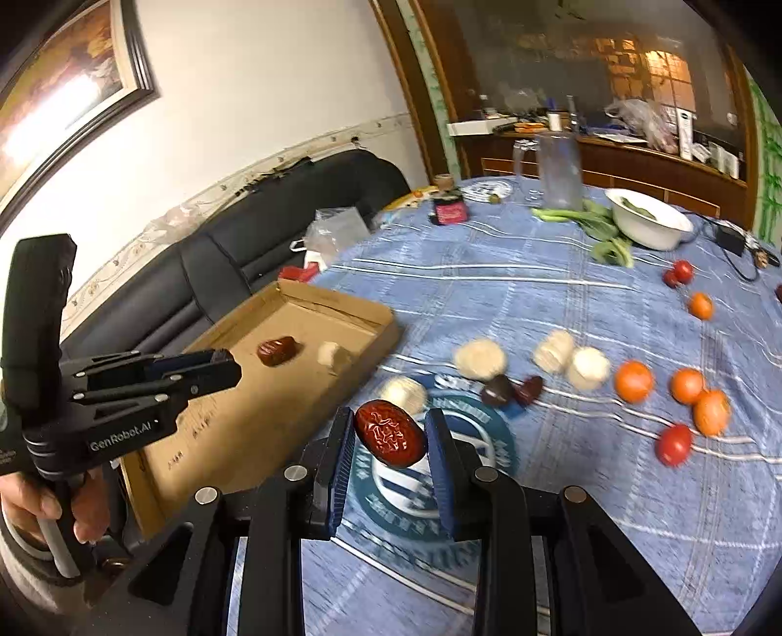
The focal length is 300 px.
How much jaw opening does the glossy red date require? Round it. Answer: ~2 centimeters.
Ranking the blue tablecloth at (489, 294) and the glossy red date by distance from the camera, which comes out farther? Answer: The blue tablecloth.
